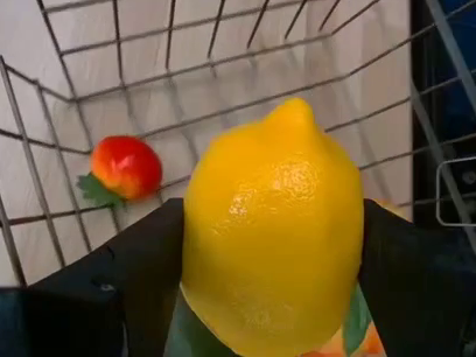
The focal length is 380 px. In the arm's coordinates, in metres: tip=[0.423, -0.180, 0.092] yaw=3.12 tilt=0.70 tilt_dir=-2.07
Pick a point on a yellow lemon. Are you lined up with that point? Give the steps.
Yellow lemon: at (271, 239)
Going straight down, the gripper lands at: (257, 216)
Error right in the picture ≈ -0.008 m, ignoring height (the point only appears right of the landing spot because of the viewpoint)
Error up in the picture ≈ -0.007 m
Picture right, in the arm's axes = (cos(yaw), sin(yaw)) = (cos(3.12), sin(3.12)) = (-1.000, 0.022)
Picture up, in the arm's axes = (-sin(yaw), cos(yaw)) = (-0.022, -1.000)
Move = error right · picture right + error up · picture up = -0.008 · (-1.000, 0.022) + (-0.007) · (-0.022, -1.000) = (0.008, 0.007) m
Target = tip + move = (0.423, -0.180) + (0.008, 0.007) = (0.431, -0.173) m
Length of the move = √(0.008² + 0.007²) = 0.011 m
Lined up (within 0.02 m)? 0.011 < 0.02, so yes
